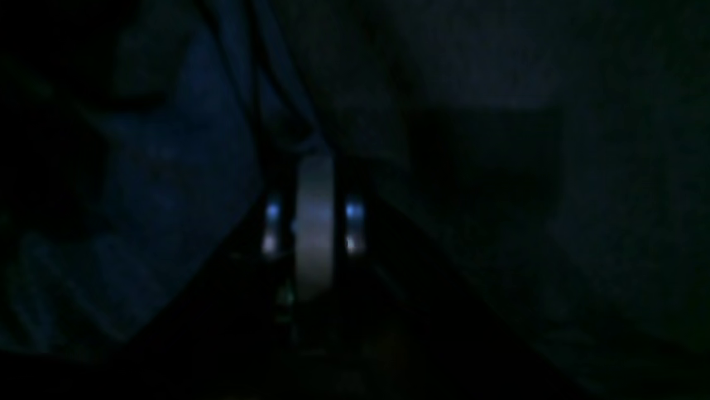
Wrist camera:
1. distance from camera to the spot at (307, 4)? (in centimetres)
12.7
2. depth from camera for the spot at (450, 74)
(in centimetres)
12.3
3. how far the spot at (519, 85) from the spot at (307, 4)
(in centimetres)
6.0
